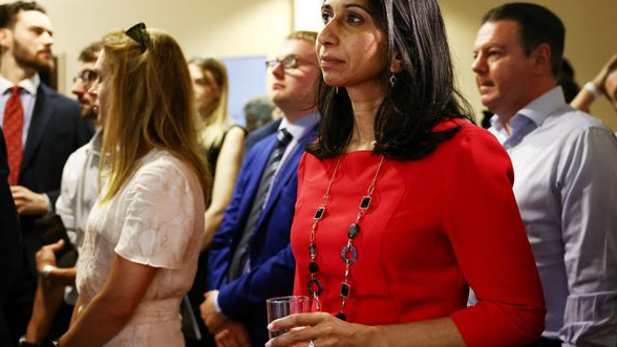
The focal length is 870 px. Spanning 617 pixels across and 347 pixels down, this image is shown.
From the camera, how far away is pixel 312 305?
1670mm

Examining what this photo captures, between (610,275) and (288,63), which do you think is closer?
(610,275)

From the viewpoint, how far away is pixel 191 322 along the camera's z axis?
280 cm

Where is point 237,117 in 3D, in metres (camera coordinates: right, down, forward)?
(-0.53, -0.41, 6.54)

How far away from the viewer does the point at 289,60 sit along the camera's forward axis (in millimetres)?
3030

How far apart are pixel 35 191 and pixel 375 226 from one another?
2.41 metres

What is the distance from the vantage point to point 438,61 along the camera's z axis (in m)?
1.64

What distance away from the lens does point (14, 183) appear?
12.0 feet

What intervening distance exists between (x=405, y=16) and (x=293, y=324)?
1.99ft

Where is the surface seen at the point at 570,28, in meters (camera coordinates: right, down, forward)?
(1.72, -0.95, 5.76)

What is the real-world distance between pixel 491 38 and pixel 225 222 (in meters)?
1.10

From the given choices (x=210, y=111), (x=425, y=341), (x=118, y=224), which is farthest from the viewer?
(x=210, y=111)

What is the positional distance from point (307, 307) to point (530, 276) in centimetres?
39

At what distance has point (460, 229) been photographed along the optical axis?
1.51 metres

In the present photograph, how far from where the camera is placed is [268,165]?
2971 millimetres

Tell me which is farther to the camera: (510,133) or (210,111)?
(210,111)

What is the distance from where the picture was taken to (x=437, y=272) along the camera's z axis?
155cm

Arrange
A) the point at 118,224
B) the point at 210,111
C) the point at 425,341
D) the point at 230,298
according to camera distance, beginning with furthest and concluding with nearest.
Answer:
the point at 210,111 > the point at 230,298 > the point at 118,224 > the point at 425,341

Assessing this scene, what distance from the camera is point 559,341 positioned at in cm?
240

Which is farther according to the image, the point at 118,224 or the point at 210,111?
the point at 210,111

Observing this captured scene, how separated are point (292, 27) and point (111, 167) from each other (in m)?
4.39

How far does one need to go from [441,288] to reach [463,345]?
11cm

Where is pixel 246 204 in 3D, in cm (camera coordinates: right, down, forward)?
(-21, 11, 294)
